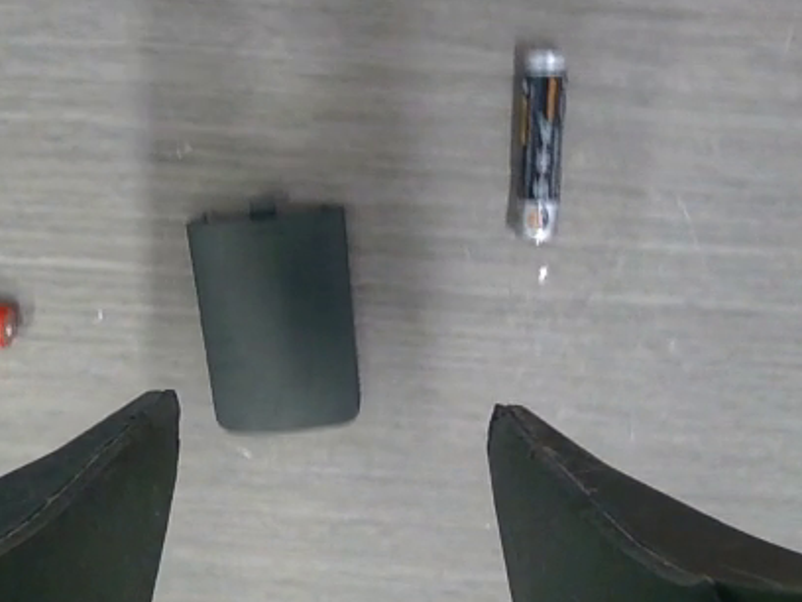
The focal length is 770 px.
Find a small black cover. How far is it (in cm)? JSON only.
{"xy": [270, 266], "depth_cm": 18.7}
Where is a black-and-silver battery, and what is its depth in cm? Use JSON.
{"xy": [541, 65], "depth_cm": 16.9}
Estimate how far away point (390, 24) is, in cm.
17.4
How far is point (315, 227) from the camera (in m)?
0.183
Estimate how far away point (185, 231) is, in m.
0.189
